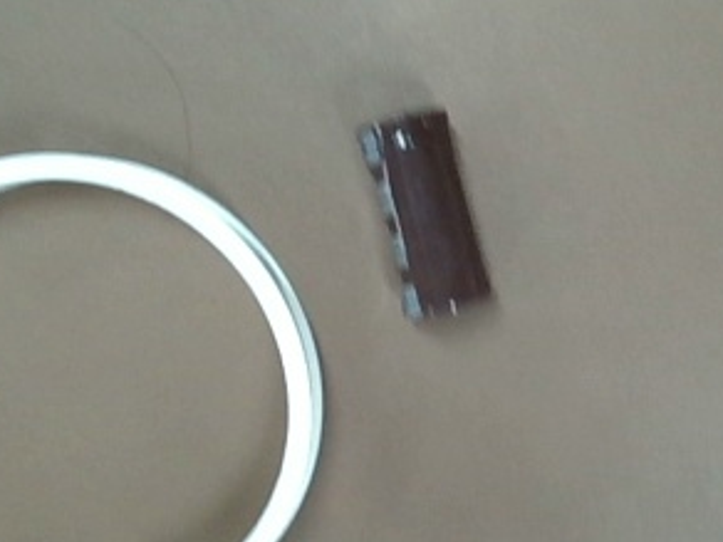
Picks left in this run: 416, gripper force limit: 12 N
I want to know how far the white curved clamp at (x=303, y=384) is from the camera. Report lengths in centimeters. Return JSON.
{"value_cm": 30.7}
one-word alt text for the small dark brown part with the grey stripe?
Capacitor
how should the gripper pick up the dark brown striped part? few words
Gently, across its narrow sides
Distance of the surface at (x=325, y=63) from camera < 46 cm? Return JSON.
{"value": true}
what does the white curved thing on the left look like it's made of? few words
Smooth plastic or coated metal
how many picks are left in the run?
416 picks
